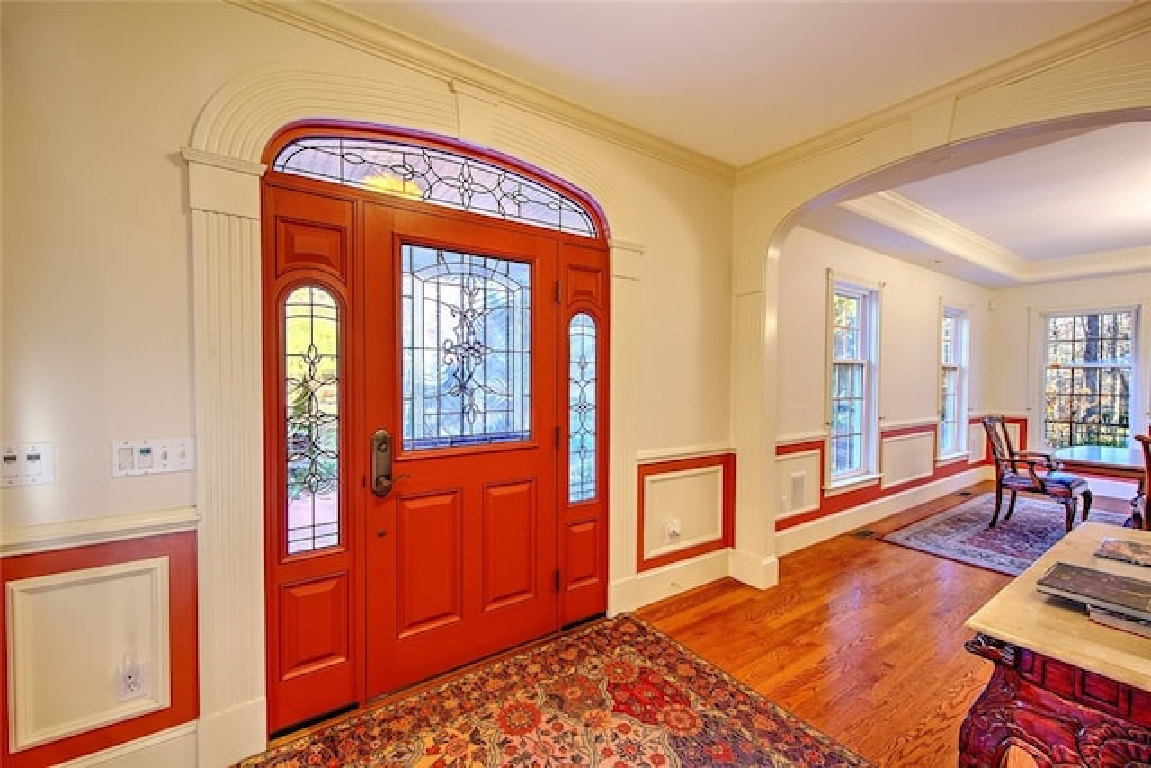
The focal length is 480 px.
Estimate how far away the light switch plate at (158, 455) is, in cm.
165.8
